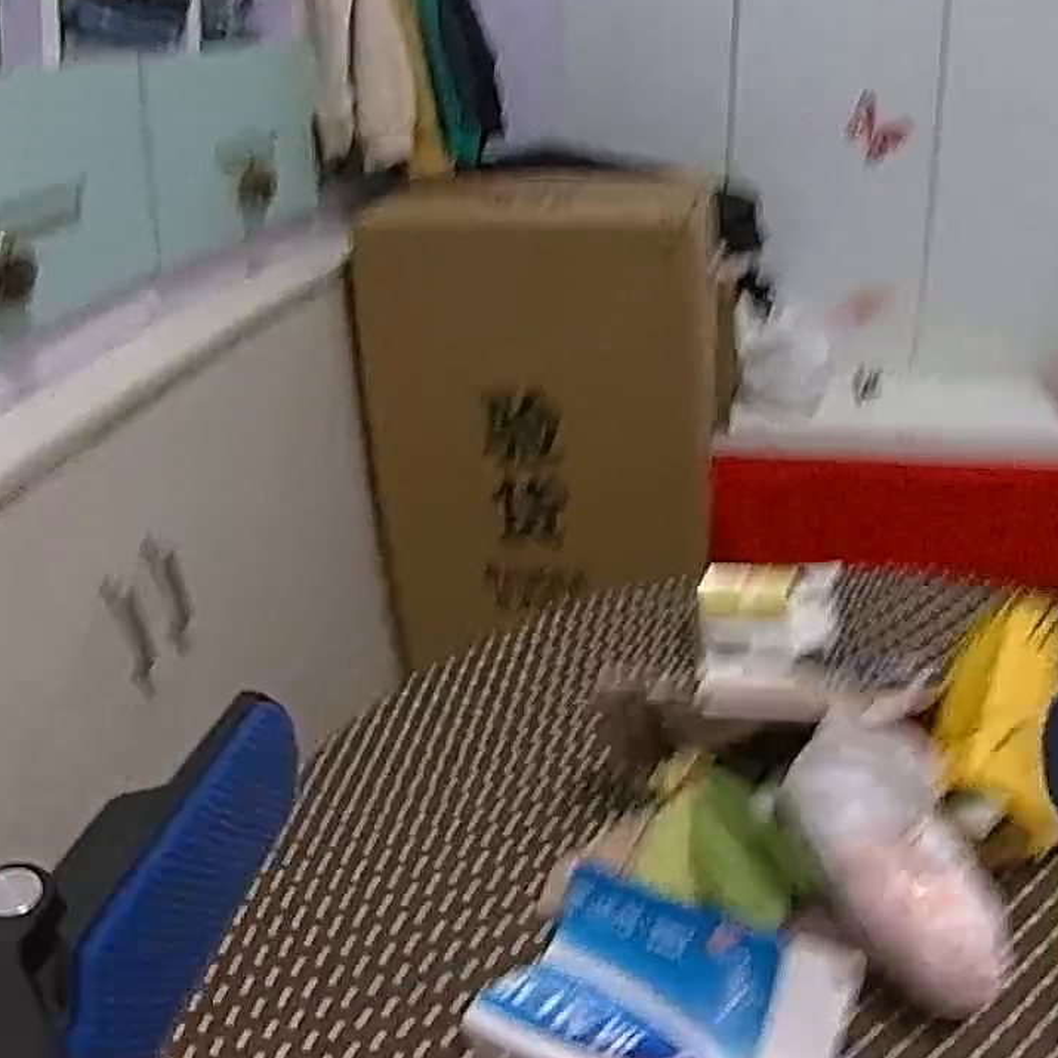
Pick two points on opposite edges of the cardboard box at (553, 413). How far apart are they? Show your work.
Actual size ≈ 46.2 cm
Opposite edges: (369, 429), (714, 400)
Apparent size = √((714 - 369)² + (429 - 400)²) = 346 px
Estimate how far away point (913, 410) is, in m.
1.634
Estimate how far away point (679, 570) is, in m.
1.249
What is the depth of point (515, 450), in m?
1.176
